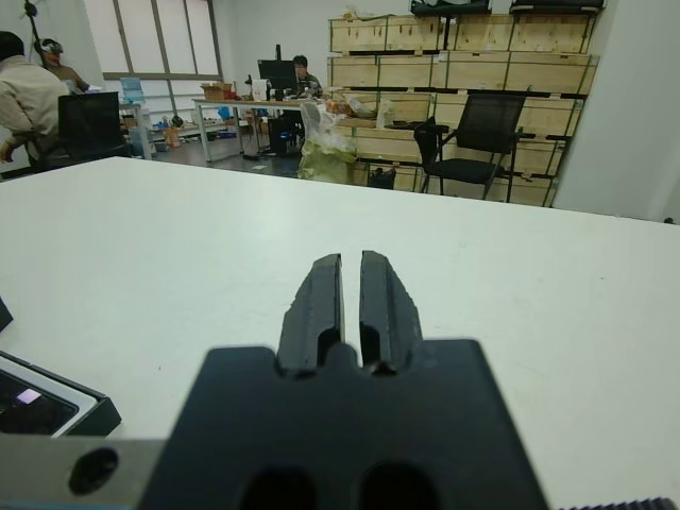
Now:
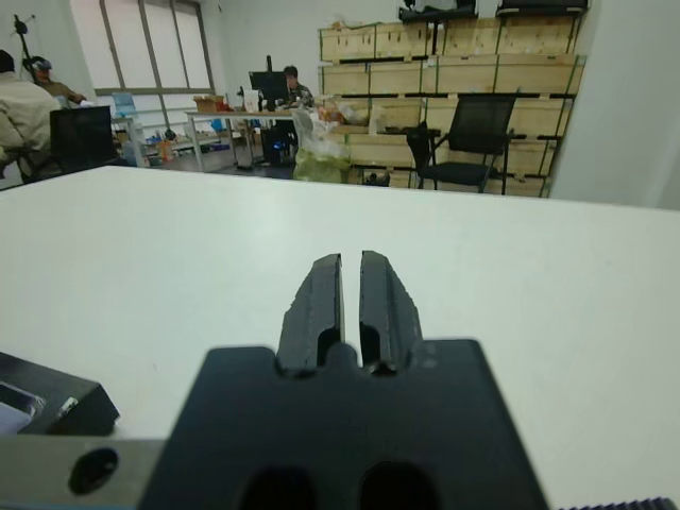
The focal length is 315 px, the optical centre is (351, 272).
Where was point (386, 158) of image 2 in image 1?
[392, 153]
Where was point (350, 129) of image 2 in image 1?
[357, 122]
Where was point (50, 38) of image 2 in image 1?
[60, 20]
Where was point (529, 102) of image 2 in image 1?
[539, 101]
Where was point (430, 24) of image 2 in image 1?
[443, 19]
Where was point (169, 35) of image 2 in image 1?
[178, 20]
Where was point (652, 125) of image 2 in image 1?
[663, 130]
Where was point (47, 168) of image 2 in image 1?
[54, 152]
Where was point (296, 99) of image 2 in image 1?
[305, 89]
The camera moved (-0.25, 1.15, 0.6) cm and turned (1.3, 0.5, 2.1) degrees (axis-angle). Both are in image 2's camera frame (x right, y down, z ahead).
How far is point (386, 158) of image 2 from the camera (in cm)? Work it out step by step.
Same point in image 1: (392, 153)
Lens distortion: small
Without the rotation = (392, 153) rotated by (-1.3, -0.5, -2.1) degrees = (385, 160)
Shift in y = 160 - 158 = 2 px, too small to triangulate
Depth ≈ 264.2 cm
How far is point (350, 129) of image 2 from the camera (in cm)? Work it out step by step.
Same point in image 1: (357, 122)
Lens distortion: small
Without the rotation = (357, 122) rotated by (-1.3, -0.5, -2.1) degrees = (349, 131)
Shift in y = 131 - 129 = 2 px, too small to triangulate
Depth ≈ 276.1 cm
